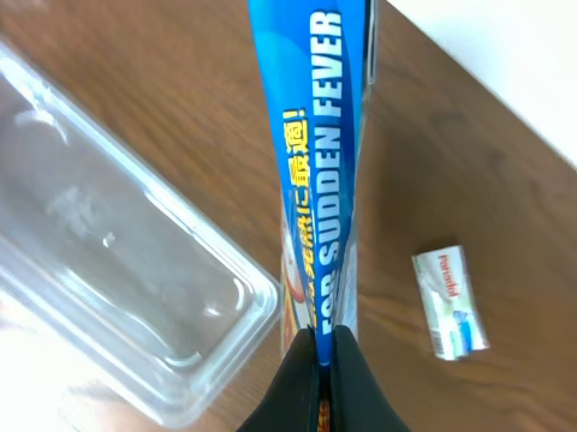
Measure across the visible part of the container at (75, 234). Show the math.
True size ≈ 16.7 cm
Edges: (10, 296), (133, 155)
Size in pixels = √((133 − 10)² + (296 − 155)²) = 187 px
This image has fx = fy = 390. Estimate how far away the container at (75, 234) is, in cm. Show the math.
Depth = focal length × true size / size in pixels = 390 × 16.7 / 187 = 34.8 cm
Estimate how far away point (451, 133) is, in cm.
50.6
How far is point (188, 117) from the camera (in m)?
0.416
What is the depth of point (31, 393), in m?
0.338
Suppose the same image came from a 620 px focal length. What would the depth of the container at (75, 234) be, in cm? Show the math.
Depth = focal length × true size / size in pixels = 620 × 16.7 / 187 = 55.4 cm
